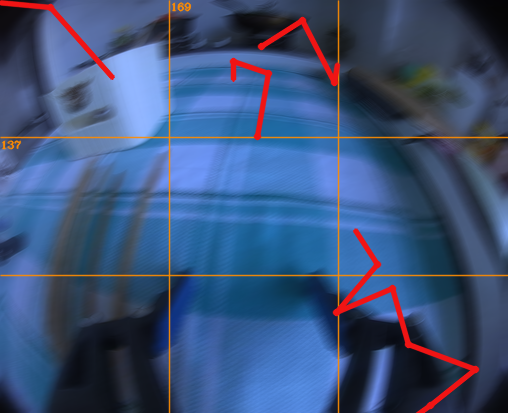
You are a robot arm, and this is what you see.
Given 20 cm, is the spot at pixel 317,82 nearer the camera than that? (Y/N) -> N
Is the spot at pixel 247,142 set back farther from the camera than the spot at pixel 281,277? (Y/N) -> Y
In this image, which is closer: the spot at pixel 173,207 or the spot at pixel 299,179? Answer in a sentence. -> Comparing the spot at pixel 173,207 with the spot at pixel 299,179, the nearer to the camera is the spot at pixel 173,207.
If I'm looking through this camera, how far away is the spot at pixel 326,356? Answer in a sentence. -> The picture puts the spot at pixel 326,356 at a depth of 9.1 cm.
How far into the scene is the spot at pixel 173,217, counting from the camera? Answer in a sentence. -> The spot at pixel 173,217 sits 14.7 cm from the camera.
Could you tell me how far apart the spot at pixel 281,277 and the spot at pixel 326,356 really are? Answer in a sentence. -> Taking depth into account, the spot at pixel 281,277 and the spot at pixel 326,356 are 6.1 cm apart.
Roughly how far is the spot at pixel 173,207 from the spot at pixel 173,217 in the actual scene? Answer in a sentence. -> The spot at pixel 173,207 and the spot at pixel 173,217 are 1.0 cm apart.
